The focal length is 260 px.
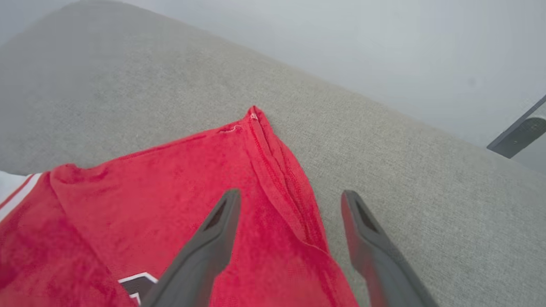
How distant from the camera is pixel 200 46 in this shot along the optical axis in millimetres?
391

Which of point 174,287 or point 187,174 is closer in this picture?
point 174,287

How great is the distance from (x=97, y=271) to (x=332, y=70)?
0.501 m

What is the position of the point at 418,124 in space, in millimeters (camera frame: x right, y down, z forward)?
(181, -36, 306)

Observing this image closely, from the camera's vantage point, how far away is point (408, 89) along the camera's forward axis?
46.5 centimetres

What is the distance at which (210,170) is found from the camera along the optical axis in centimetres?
26.6

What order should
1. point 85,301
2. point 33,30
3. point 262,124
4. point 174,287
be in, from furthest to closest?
point 33,30
point 262,124
point 85,301
point 174,287

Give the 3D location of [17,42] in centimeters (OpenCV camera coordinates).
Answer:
(-43.3, -18.9, 43.0)

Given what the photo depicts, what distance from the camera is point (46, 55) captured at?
395mm

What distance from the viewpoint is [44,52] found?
0.399 m

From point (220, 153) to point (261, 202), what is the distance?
73mm

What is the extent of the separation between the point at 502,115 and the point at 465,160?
216 mm

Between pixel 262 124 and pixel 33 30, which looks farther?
pixel 33 30

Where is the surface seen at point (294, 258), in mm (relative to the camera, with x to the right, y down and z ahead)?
(19, 90, 218)

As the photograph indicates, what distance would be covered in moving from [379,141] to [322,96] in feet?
0.307

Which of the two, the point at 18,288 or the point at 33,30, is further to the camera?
the point at 33,30

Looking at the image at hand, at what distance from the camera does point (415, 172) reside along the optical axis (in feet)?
0.873

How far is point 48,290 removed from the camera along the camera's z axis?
21.3cm

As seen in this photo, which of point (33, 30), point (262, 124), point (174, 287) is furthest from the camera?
point (33, 30)

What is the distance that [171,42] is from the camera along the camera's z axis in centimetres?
39.7

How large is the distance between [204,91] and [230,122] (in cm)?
6.5

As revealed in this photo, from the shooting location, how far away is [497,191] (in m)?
0.253

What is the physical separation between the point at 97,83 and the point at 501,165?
1.688ft
